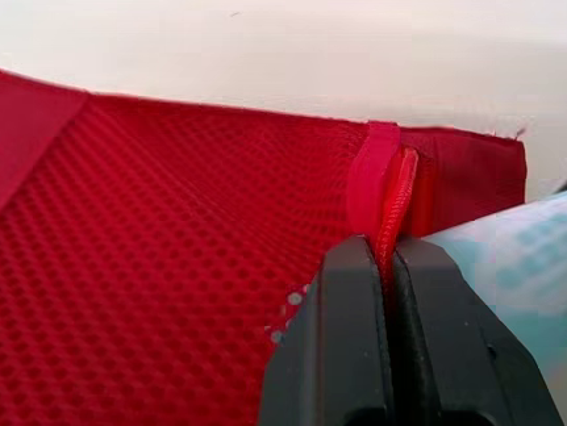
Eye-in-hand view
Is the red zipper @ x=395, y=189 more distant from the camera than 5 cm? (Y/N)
Y

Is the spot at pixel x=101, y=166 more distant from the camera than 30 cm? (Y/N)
N

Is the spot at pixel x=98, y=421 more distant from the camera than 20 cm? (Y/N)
N

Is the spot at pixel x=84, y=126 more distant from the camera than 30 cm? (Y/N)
N

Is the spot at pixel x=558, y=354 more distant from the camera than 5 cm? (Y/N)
Y

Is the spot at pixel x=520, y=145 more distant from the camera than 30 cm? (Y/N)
N

